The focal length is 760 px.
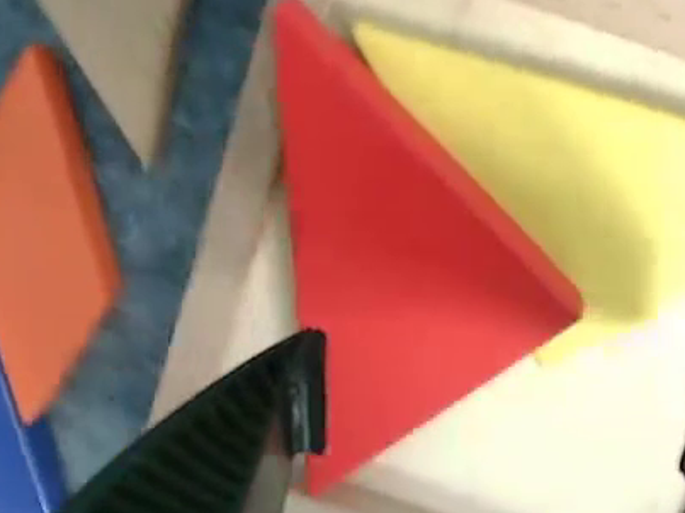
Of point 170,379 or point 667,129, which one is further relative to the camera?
point 170,379

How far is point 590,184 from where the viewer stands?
0.410 ft

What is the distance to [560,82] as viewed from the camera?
0.121 m

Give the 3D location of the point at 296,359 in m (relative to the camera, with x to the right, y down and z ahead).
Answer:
(-0.007, 0.015, 0.115)

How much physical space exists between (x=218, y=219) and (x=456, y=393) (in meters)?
0.052

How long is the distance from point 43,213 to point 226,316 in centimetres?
3.8

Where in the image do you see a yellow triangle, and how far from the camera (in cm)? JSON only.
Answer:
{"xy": [631, 177], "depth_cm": 12.4}

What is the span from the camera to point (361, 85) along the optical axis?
0.388ft

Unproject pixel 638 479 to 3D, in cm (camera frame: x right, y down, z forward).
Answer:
(5.9, 4.4, 15.3)

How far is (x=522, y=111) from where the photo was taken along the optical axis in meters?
0.122

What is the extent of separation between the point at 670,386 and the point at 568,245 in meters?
0.039

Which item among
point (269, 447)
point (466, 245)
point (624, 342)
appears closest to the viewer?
point (269, 447)

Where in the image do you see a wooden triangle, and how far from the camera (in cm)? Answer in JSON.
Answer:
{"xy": [102, 17], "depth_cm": 12.7}

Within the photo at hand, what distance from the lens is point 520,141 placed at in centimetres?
12.4

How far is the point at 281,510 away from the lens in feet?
0.359

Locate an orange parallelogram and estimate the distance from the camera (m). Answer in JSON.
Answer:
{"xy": [36, 230], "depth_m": 0.143}

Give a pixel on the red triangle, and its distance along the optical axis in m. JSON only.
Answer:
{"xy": [401, 255], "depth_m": 0.128}

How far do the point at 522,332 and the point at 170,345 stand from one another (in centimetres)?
7.3

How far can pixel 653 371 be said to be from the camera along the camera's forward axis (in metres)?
0.144

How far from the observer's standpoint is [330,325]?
0.139 metres

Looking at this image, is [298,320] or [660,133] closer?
[660,133]
